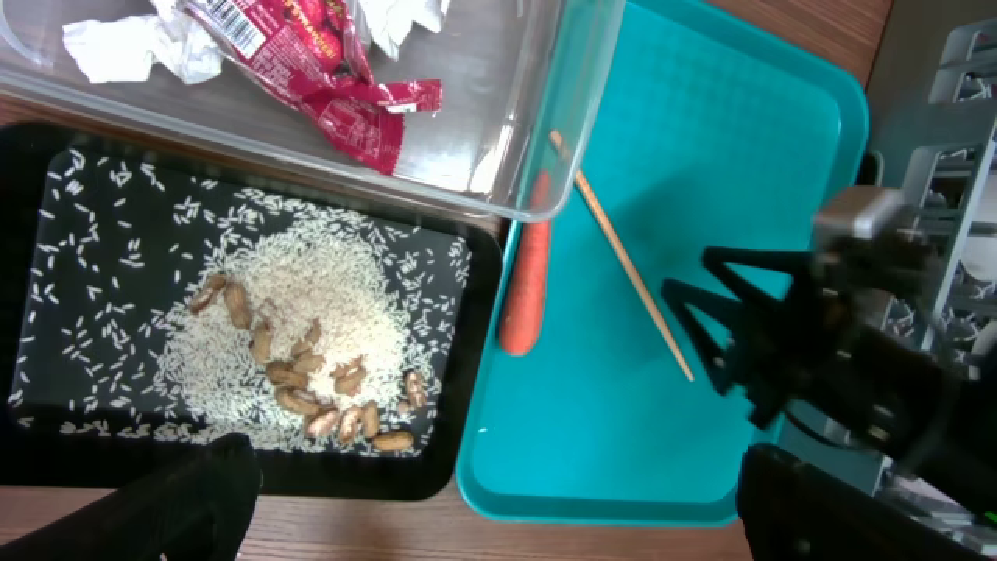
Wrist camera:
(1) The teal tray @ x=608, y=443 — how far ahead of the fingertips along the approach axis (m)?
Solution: 0.247 m from the fingertips.
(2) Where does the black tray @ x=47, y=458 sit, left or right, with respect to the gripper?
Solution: Left, judging by the image.
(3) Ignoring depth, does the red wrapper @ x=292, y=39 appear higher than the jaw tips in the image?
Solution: Yes.
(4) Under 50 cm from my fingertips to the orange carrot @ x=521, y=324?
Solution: yes
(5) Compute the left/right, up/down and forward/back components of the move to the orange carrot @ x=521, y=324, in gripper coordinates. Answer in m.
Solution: The gripper should go 0.015 m to the right, 0.109 m down and 0.232 m forward.
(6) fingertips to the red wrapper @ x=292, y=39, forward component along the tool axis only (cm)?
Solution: 22.6 cm.
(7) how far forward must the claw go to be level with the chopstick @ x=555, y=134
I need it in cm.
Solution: 24.1 cm from the fingertips.
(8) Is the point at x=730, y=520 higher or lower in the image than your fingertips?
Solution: In the image, the point at x=730, y=520 appears lower than the fingertips.
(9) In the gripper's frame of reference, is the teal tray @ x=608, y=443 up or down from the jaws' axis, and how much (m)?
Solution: In the gripper's frame, the vertical correction needed to align with the teal tray @ x=608, y=443 is 0.233 m down.
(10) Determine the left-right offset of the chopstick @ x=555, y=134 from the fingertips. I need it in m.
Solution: 0.033 m to the right, approximately.
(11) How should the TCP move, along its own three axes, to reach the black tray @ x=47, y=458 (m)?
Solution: Measured from the fingertips in the gripper's frame, the black tray @ x=47, y=458 lies 0.261 m to the left, 0.147 m down and 0.143 m forward.
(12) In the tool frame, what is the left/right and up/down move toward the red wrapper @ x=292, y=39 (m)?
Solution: In the gripper frame, pointing the fingers straight at the red wrapper @ x=292, y=39 calls for a shift of 0.111 m to the left and 0.070 m up.
